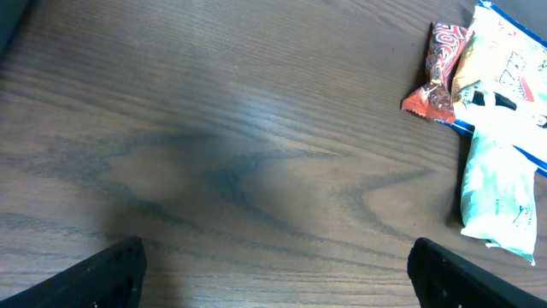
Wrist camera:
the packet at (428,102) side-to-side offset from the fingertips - right by 16 cm
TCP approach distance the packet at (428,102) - 21 cm
